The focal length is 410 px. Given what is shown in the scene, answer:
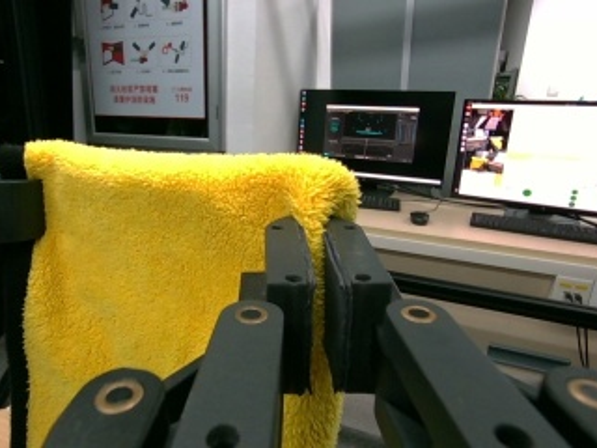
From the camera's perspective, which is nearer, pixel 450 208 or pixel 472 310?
pixel 472 310

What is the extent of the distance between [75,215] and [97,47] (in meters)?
1.62

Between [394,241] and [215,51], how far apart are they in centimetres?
85.7

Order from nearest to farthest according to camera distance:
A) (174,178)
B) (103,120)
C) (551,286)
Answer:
(174,178) → (551,286) → (103,120)

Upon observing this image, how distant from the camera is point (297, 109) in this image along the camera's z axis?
5.675 feet

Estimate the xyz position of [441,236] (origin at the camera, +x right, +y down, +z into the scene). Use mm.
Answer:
(437, 37, 1276)

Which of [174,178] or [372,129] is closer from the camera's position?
[174,178]

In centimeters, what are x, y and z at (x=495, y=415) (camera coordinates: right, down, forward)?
(2.3, 2.3, 5.0)

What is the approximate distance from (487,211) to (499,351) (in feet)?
1.68

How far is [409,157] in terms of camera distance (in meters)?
1.62

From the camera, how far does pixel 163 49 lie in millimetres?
1389

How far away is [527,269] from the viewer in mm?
1178

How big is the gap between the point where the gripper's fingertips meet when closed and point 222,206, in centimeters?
2.7

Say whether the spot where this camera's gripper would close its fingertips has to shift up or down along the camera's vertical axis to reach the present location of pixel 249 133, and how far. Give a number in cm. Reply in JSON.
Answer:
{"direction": "up", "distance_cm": 31.7}

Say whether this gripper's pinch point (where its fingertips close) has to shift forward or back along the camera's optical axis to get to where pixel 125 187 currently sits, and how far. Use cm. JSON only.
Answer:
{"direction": "forward", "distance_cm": 2.5}

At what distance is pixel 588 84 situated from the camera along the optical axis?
3.33 meters

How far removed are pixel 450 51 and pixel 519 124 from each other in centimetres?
45.9

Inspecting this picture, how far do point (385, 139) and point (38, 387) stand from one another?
1599 mm

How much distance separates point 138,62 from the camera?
1434 mm

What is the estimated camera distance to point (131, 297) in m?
0.15

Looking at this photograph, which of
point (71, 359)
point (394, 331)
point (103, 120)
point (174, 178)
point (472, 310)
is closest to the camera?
point (394, 331)

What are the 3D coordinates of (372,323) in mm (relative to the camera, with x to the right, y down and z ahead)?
(14, 19, 78)

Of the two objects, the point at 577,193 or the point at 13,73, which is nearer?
the point at 13,73

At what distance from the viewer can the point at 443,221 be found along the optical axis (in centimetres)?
141.4

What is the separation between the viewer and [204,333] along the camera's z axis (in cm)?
13.2

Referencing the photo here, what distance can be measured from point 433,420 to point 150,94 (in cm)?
159.0

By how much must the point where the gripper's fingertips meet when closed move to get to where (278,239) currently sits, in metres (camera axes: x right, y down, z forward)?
(-0.006, -0.003, -0.022)
